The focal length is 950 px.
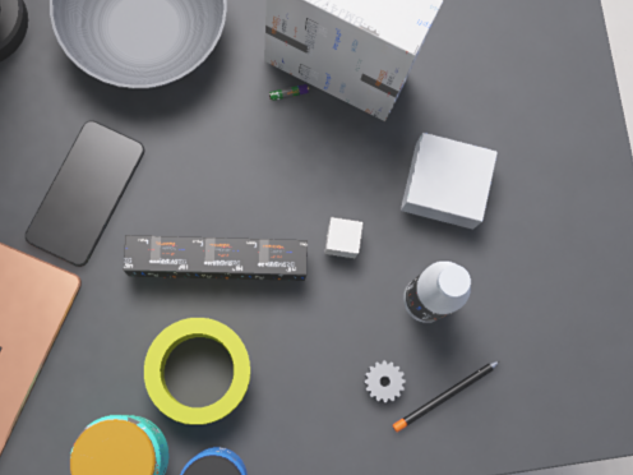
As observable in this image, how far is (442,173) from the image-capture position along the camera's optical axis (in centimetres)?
103.0

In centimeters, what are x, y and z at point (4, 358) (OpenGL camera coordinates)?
(-32.7, -12.6, -99.4)

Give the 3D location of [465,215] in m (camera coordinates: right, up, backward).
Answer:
(0.160, 0.024, -1.023)

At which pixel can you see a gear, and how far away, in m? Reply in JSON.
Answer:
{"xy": [389, 376], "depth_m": 1.014}

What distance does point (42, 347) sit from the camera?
99.9 centimetres

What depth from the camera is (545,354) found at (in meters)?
1.046

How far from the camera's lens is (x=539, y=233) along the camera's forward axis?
1.071 meters

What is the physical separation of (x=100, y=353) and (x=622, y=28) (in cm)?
132.3

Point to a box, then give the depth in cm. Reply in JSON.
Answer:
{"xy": [448, 180], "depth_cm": 102.9}

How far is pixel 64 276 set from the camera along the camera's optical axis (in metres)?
1.014

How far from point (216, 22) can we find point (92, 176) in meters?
0.218

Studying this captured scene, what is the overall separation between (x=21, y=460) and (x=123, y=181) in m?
0.313

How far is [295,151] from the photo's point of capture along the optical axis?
1.070 meters

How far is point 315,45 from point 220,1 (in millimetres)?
142

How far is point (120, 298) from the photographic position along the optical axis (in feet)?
3.366

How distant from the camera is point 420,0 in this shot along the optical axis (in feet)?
2.934
